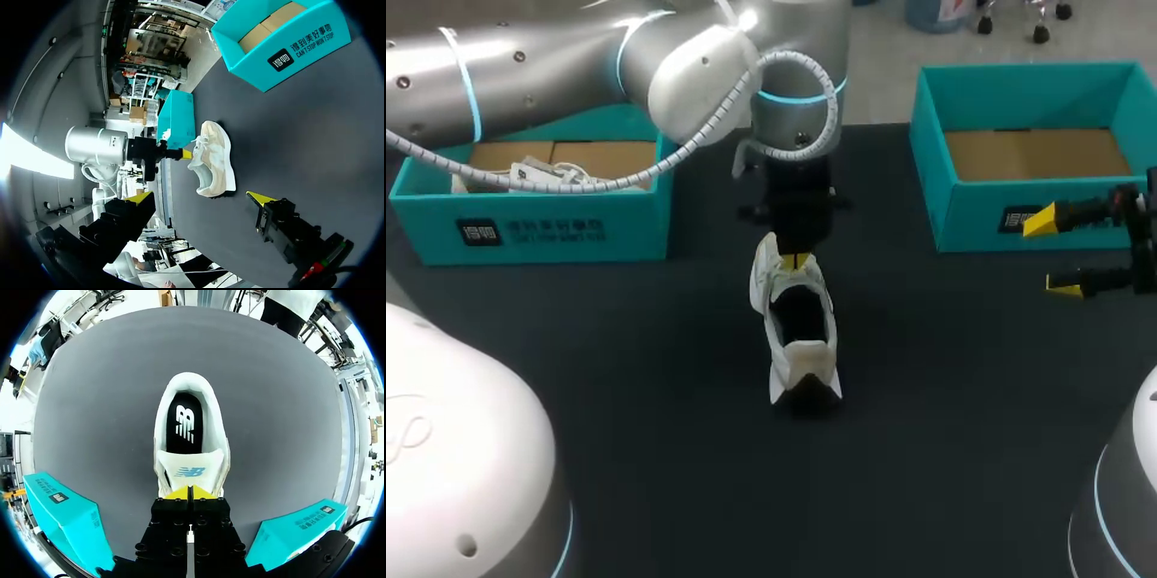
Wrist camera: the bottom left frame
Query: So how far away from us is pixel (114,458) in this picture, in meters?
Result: 0.237 meters
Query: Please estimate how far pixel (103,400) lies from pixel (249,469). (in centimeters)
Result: 36.4 centimeters
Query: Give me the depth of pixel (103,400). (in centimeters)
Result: 24.3 centimeters
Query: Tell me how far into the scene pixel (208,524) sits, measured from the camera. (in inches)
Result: 2.5 inches
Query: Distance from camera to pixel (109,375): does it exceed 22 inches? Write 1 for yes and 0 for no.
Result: 0
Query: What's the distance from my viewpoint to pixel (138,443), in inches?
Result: 9.4 inches
